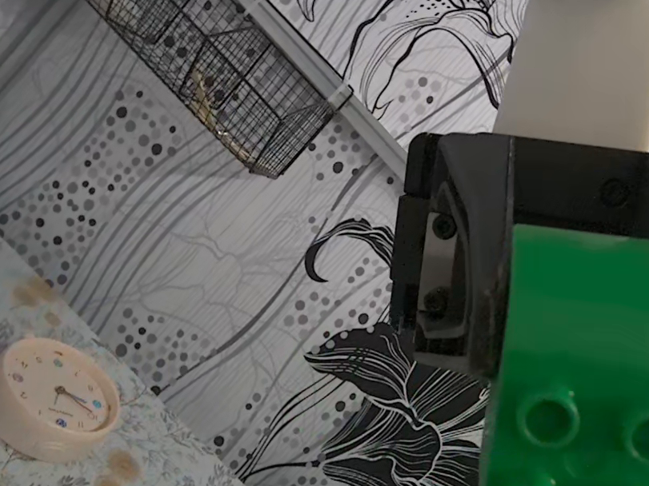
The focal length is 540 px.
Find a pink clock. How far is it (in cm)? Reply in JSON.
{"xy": [50, 400], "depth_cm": 55.6}
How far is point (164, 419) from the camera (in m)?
0.75
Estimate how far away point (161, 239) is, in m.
0.81
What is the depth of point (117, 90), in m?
0.79
